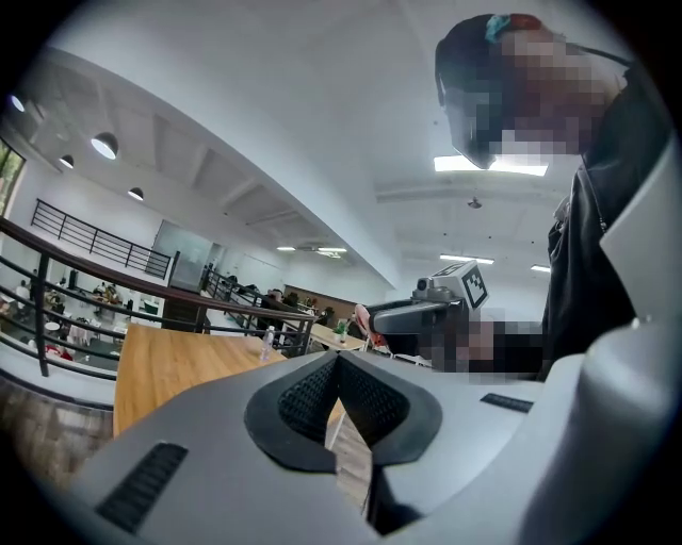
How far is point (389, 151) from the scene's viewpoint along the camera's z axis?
1734mm

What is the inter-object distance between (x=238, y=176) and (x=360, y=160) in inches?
108.21

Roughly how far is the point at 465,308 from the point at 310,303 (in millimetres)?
5490

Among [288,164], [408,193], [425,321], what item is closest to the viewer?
[425,321]

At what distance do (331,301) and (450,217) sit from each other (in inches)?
155.14

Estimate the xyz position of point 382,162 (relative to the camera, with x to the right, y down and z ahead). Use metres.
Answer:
(0.587, -1.521, 1.924)

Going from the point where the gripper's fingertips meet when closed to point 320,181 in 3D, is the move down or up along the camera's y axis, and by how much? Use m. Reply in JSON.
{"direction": "up", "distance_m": 1.004}

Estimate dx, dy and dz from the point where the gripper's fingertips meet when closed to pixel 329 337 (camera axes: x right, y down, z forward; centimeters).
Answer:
(-11.7, 71.4, 172.0)

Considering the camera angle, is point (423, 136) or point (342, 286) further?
point (342, 286)

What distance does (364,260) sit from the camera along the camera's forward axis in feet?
8.13

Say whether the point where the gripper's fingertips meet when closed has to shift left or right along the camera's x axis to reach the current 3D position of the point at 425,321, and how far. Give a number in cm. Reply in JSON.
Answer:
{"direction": "right", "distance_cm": 9.2}

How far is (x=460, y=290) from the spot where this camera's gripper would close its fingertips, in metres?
0.17

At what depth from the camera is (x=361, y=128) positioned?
152.8 centimetres

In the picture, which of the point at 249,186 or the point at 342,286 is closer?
the point at 249,186

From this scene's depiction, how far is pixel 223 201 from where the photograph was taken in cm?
403.5

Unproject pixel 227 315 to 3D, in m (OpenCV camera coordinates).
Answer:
(-2.443, 0.934, 3.083)

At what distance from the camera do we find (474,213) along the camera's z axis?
2.11 m

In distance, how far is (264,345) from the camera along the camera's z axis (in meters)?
0.83

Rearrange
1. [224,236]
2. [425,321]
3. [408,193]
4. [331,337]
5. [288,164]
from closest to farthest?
[425,321]
[288,164]
[331,337]
[408,193]
[224,236]

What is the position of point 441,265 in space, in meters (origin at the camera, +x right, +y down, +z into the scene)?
(2.624, -0.194, 3.738)

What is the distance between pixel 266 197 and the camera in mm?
3469

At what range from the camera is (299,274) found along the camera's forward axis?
5894mm

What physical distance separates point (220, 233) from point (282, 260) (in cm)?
254.0

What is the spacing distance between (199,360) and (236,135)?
138.3 cm

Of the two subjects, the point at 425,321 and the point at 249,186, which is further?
the point at 249,186

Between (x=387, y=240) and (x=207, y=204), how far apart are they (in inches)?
211.24

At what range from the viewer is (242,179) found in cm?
299.3
